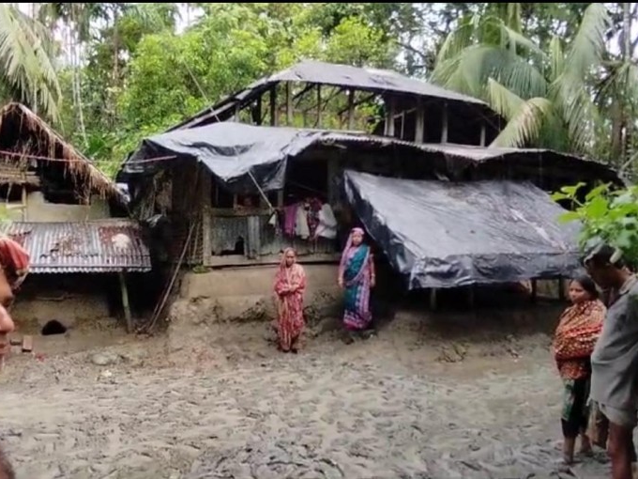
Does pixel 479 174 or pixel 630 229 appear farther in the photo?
pixel 479 174

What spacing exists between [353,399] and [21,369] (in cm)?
578

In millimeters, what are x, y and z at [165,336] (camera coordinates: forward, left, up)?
(10370, 2663, -1685)

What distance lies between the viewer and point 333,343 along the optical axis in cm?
986

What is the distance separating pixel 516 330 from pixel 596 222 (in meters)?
7.97

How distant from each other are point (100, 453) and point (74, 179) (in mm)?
8491

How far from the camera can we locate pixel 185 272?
10.9 m

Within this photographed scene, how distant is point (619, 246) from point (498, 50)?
14.0m

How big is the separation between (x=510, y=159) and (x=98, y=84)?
14146mm

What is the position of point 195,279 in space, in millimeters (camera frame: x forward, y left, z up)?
(10242, 2113, -683)

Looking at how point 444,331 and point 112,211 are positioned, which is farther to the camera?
point 112,211

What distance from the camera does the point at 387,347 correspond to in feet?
30.4

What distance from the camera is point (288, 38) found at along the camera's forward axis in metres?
18.2

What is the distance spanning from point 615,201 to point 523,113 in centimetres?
1167

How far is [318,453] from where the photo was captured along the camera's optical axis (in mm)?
5283

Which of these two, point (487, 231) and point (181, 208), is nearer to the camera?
point (487, 231)

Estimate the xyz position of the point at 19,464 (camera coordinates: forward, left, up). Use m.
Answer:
(5.21, 2.63, -1.97)

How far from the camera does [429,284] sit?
8280mm

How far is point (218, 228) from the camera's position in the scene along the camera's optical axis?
10.5 meters

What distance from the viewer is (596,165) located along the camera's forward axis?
1261cm

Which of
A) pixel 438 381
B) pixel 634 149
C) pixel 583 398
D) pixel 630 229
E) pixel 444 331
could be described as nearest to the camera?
pixel 630 229

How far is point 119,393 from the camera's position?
25.9ft

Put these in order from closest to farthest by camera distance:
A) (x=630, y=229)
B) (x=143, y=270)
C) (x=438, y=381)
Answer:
(x=630, y=229) < (x=438, y=381) < (x=143, y=270)
